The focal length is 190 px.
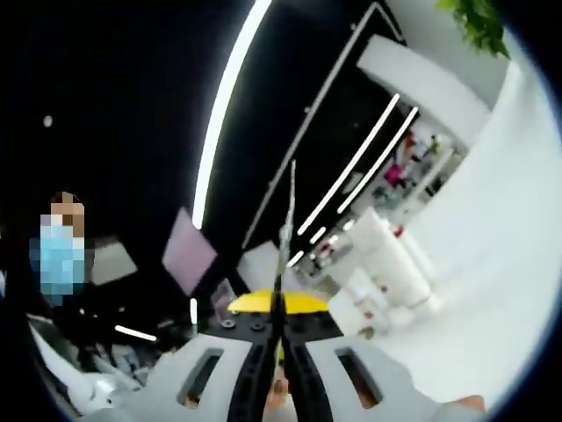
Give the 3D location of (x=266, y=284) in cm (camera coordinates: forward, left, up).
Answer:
(418.4, 30.1, -175.9)

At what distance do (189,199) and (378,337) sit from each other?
9.575ft

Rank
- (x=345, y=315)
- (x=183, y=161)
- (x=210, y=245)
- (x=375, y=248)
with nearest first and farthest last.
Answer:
(x=375, y=248) → (x=345, y=315) → (x=210, y=245) → (x=183, y=161)

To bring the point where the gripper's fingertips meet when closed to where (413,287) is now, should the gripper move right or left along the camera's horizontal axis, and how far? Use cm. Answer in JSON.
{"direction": "right", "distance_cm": 17.1}

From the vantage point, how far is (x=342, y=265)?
2876mm

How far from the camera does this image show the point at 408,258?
20.4 centimetres

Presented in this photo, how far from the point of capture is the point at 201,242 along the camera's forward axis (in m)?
0.939

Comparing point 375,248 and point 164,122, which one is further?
point 164,122

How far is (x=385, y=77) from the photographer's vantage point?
6.411 feet

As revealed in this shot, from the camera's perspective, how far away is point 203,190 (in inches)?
88.93

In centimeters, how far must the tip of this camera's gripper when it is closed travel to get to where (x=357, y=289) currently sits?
20.0

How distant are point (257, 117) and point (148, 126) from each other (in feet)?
4.892

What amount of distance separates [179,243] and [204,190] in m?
1.344

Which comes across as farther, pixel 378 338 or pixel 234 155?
pixel 234 155

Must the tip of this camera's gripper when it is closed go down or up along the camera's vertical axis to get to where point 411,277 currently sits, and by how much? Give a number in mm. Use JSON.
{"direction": "down", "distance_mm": 35}

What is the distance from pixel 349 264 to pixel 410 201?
4.574 feet

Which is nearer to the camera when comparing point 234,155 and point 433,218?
point 433,218

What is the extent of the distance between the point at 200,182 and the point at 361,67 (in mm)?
3033

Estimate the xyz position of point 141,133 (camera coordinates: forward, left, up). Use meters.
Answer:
(1.530, 1.527, 0.856)

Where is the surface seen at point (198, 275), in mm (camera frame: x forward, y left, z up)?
(1000, 488, -393)

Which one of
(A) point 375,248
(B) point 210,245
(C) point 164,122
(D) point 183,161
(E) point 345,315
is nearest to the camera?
(A) point 375,248

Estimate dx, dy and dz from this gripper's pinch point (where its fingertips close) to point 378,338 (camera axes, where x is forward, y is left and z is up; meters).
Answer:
(0.122, -0.172, -0.182)

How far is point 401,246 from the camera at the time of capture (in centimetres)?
21.1

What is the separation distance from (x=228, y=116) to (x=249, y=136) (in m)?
0.522

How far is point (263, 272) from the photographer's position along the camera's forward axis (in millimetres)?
4391

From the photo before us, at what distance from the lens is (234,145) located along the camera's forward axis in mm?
2595

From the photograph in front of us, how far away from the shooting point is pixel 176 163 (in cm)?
213.7
